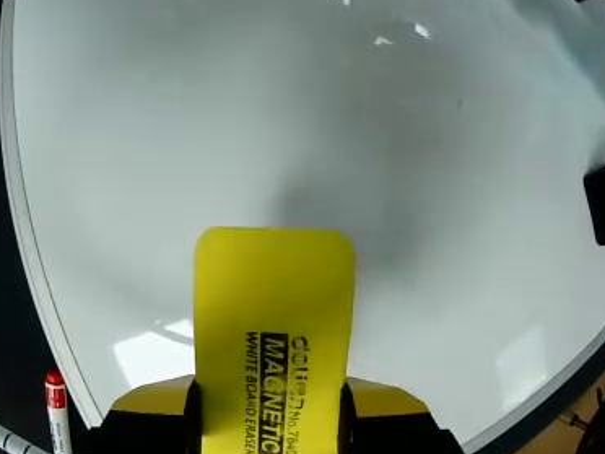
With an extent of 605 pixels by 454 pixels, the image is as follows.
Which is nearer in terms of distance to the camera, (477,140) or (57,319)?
(57,319)

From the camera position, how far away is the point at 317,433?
0.098 m

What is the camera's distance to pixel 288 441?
0.319 ft

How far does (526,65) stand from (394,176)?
0.656 feet

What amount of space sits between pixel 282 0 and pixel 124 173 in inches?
6.90

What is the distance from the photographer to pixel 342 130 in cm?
22.0

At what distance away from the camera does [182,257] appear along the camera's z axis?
201 millimetres

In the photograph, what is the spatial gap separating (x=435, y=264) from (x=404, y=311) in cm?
3.9

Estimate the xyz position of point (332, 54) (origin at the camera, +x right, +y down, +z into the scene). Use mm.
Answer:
(24, -124, 225)

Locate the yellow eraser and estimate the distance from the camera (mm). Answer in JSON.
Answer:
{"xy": [274, 308], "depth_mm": 99}

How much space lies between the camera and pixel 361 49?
8.98 inches

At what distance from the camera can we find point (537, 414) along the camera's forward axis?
23.0 centimetres

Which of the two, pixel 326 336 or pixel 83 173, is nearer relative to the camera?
pixel 326 336

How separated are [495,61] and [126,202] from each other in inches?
12.60

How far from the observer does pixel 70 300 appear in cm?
18.8

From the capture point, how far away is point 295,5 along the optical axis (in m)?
0.225

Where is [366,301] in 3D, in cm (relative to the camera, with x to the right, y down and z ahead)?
(4.2, 4.8, 21.4)
